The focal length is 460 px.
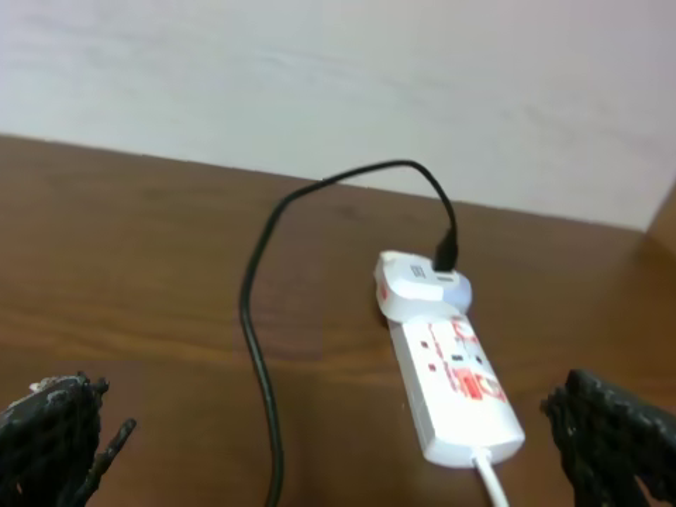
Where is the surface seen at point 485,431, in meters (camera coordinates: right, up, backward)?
(0.090, -0.110, -0.286)

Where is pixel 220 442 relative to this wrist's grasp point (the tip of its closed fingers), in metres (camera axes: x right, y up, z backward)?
(-0.065, -0.077, -0.171)

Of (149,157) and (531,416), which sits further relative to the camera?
(149,157)

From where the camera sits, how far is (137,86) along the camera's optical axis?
54.0 cm

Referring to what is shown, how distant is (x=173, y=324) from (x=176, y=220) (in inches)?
6.39

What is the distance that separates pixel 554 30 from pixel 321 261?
397 mm

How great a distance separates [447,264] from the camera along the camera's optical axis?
0.360 metres

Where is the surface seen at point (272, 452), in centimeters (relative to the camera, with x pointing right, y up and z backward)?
(-3.9, -11.7, -26.7)

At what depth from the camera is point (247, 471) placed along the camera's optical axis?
25.4cm

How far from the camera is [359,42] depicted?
53.7 cm

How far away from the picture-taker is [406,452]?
28.7cm

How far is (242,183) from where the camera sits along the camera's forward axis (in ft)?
1.878

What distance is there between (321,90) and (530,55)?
25.7cm

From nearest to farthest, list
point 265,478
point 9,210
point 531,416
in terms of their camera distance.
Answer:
1. point 265,478
2. point 531,416
3. point 9,210

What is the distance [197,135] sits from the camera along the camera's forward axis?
0.578m

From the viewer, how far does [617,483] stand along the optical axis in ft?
0.263

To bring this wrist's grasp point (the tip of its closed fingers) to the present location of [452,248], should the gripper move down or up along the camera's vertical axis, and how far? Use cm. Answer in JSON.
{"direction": "up", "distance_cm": 3.8}

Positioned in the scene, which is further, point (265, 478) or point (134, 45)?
point (134, 45)

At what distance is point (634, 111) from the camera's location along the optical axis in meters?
0.611

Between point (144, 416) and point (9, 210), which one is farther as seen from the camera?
point (9, 210)

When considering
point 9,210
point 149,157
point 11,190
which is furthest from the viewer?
point 149,157

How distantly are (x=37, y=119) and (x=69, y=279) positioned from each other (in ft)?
1.014

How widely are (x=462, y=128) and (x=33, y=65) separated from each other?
0.532 m

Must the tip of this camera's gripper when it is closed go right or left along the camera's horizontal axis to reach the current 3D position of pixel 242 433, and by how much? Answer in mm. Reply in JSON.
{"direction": "left", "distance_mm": 53}

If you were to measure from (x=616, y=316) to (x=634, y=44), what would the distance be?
33.8cm

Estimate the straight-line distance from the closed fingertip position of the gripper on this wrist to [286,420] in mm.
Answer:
208

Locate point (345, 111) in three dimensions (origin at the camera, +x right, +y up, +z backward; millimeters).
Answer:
(9, 179, -578)
